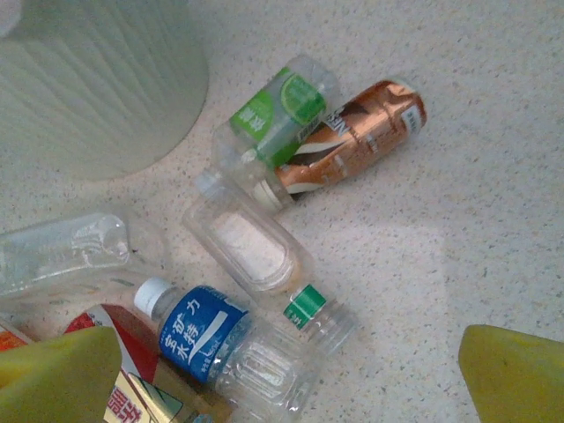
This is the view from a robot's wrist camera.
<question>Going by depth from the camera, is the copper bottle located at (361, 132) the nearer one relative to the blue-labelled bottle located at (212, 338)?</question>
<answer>no</answer>
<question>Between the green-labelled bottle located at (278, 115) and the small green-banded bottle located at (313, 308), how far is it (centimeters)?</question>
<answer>16.5 centimeters</answer>
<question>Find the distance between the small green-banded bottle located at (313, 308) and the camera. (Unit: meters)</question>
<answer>0.259 meters</answer>
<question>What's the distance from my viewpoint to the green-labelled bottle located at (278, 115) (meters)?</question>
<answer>0.302 meters</answer>
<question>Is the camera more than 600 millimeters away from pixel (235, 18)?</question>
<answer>no</answer>
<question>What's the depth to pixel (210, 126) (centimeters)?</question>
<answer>37.3 centimeters</answer>
